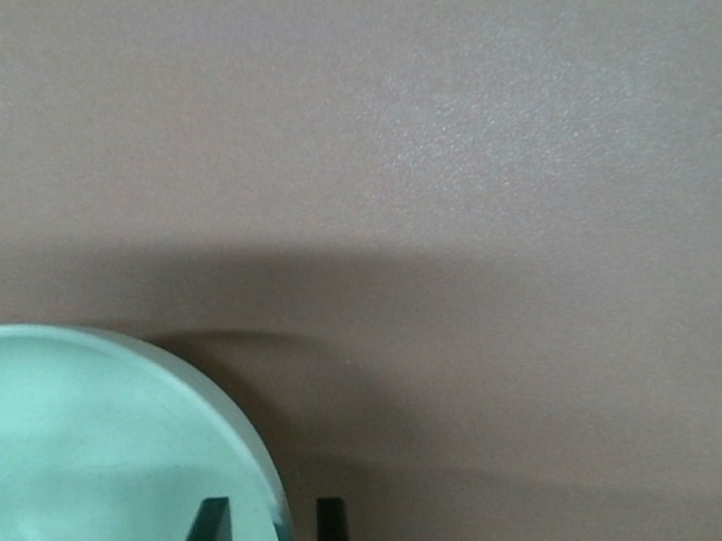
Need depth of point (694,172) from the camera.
I'd say 18.5 cm.
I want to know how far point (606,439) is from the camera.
Its depth is about 19.3 cm.
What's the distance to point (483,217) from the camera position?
Looks like 18.8 cm.
